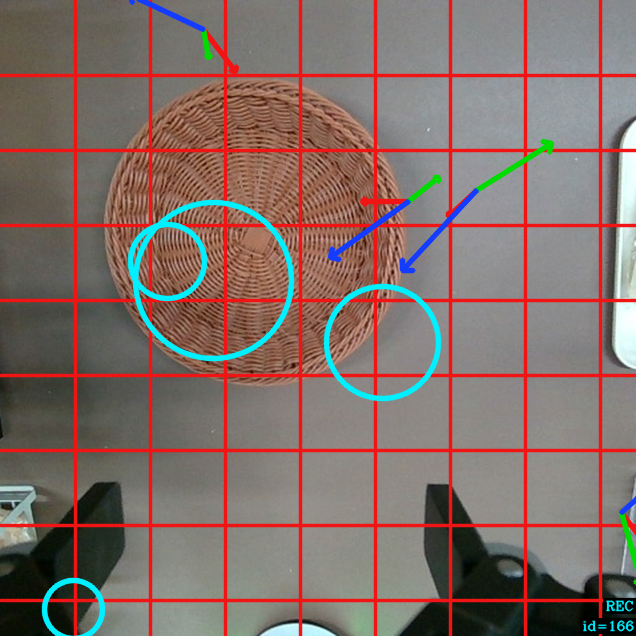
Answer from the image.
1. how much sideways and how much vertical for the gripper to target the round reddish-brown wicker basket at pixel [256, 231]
Left 4.7 cm and up 8.8 cm.
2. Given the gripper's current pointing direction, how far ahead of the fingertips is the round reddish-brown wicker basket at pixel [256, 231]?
38.8 cm.
